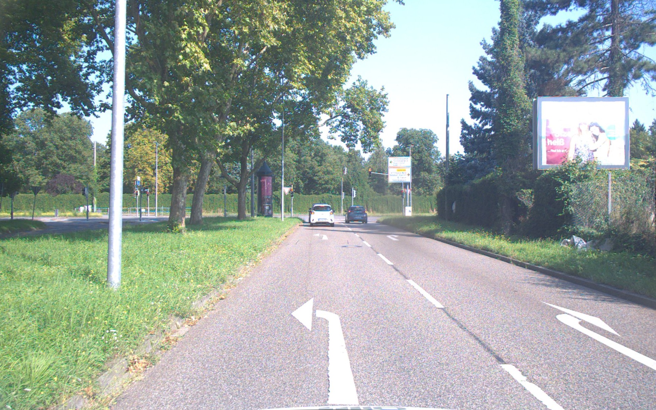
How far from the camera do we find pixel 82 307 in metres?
5.26

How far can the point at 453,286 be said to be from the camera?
403 inches

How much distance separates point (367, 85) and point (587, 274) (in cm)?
3479

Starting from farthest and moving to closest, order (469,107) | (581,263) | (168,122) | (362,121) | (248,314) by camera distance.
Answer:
(362,121), (469,107), (168,122), (581,263), (248,314)

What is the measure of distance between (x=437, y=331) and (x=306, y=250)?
37.8 ft

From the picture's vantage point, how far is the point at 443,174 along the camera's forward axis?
43.8m

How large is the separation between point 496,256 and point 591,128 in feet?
29.8

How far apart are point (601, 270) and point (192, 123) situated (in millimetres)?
13034

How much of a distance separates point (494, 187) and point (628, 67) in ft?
25.6

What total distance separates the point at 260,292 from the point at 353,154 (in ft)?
117

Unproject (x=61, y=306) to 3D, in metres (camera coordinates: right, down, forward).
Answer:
(-2.59, 0.95, 5.24)

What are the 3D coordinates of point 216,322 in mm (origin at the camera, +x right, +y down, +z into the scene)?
(-1461, 1432, 6886)

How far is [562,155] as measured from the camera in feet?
73.3

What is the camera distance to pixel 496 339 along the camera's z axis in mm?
6186

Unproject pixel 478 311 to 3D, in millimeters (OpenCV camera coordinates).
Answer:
(2096, 1508, 7948)

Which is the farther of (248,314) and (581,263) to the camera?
(581,263)

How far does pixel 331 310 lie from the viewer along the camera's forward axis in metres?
7.81

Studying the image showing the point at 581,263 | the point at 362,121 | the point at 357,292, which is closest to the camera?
the point at 357,292

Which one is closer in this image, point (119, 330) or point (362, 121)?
point (119, 330)

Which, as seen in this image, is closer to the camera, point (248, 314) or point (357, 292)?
point (248, 314)

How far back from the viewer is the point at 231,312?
24.5ft

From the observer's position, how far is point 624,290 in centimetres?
972

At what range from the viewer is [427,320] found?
23.4 feet
